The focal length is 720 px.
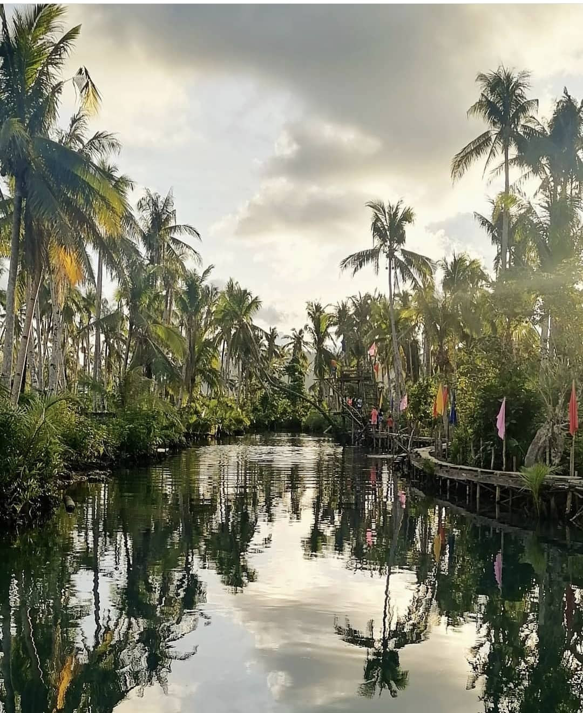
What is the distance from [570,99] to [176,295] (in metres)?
26.0

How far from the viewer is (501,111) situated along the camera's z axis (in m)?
31.2

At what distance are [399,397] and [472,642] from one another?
1408 inches

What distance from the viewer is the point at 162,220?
41531 mm

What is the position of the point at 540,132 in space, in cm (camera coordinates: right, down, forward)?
(1082, -976, 3141)

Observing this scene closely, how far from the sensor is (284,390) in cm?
5625

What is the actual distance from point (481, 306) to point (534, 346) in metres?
3.76

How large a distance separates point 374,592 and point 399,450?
26.7 meters

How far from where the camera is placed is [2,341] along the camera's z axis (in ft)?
169

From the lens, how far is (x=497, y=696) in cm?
766

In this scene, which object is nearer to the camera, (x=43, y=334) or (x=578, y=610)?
(x=578, y=610)

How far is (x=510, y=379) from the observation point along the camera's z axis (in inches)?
869

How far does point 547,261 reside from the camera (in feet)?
78.5

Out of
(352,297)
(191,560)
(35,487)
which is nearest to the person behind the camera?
(191,560)

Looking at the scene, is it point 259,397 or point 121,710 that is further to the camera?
point 259,397

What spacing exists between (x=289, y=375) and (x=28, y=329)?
45.3 m

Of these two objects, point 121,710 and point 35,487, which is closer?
point 121,710

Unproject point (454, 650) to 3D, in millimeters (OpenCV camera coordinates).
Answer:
(2006, 3611, 8867)

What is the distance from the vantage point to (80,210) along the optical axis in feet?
64.5

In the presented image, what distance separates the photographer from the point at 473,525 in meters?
17.4

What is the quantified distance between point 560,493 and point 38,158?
52.0ft

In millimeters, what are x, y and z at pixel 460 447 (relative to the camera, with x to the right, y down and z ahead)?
(5657, 3050, 24203)

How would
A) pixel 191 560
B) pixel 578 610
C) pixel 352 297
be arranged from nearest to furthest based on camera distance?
pixel 578 610 → pixel 191 560 → pixel 352 297
